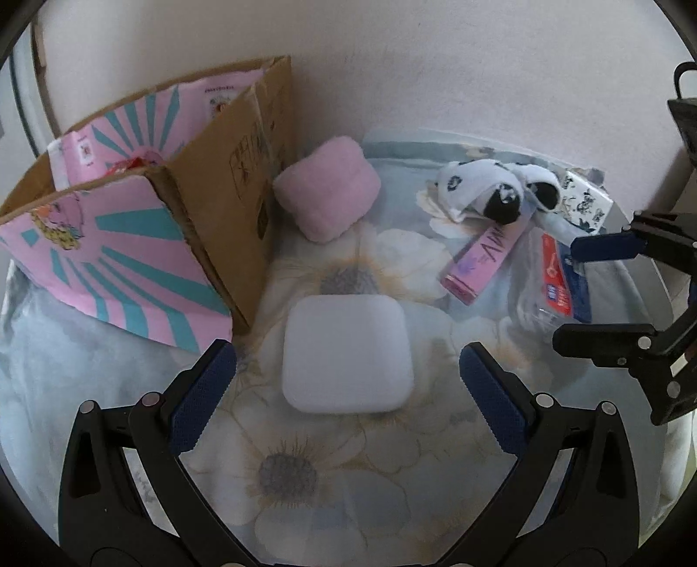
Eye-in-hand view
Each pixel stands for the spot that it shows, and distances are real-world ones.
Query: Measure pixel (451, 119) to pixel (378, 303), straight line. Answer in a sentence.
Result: The distance of pixel (451, 119) from pixel (378, 303) is about 19.6 centimetres.
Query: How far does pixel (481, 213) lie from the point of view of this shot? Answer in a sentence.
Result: Along the camera's viewing axis, pixel (481, 213) is 18.9 centimetres out.
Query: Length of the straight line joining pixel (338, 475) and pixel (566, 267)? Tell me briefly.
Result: Straight-line distance, pixel (338, 475) to pixel (566, 267): 20.3 centimetres.
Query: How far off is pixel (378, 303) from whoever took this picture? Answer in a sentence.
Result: Seen from the camera, pixel (378, 303) lies at a depth of 15.4 centimetres.
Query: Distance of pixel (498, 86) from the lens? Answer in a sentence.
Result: As far as I can tell, pixel (498, 86) is 16.5 centimetres from the camera.
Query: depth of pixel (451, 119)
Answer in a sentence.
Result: From where the picture was taken, pixel (451, 119) is about 20.6 centimetres away.
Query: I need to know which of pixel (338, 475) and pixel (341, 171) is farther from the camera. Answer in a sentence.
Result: Comparing pixel (338, 475) with pixel (341, 171), the object at greater depth is pixel (341, 171).
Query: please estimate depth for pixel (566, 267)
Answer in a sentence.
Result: In camera coordinates, pixel (566, 267) has a depth of 15.0 centimetres.
